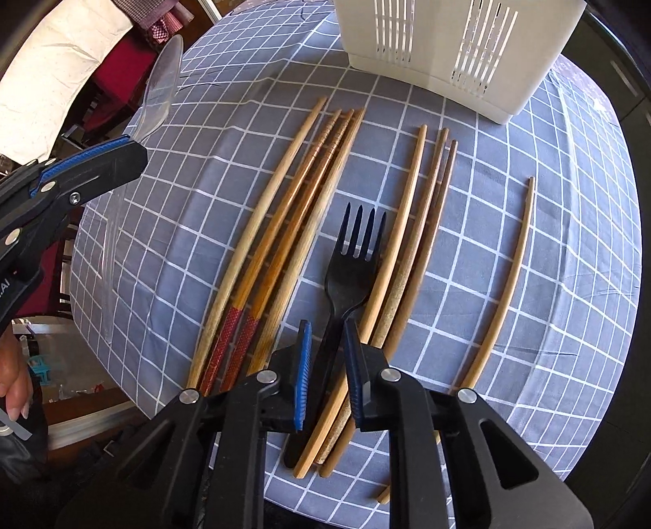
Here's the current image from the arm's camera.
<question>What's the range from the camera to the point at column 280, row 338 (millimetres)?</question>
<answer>136 millimetres</answer>
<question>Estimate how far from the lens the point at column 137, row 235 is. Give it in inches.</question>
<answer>6.5 inches</answer>
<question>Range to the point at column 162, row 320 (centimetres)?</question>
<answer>15.2 centimetres</answer>
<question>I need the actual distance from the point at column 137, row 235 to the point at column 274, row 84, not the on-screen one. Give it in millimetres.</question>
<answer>166 millimetres</answer>
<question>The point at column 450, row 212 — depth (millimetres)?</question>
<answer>126 millimetres</answer>
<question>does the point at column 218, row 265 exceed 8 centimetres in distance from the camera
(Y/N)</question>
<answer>Y</answer>
